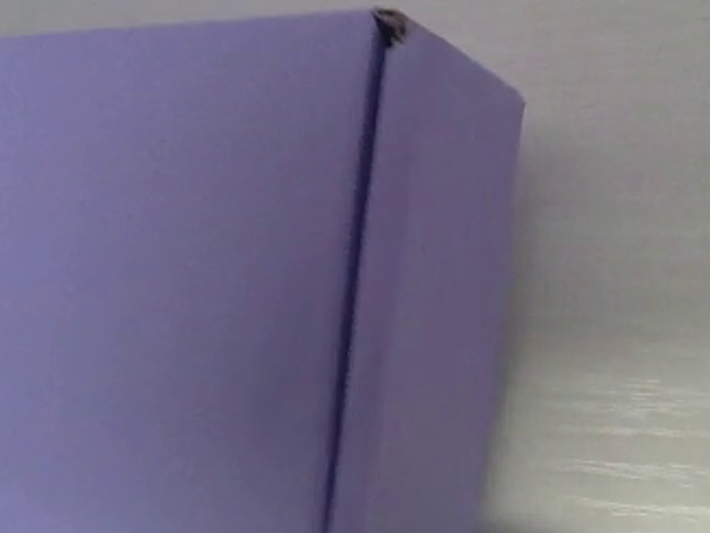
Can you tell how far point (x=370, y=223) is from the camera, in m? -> 0.103
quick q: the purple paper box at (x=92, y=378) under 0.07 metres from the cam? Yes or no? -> No.
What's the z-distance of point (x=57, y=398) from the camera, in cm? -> 13.2
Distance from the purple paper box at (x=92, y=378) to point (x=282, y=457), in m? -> 0.036
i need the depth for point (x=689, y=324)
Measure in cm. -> 13.5
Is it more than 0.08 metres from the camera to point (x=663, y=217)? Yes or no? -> Yes.
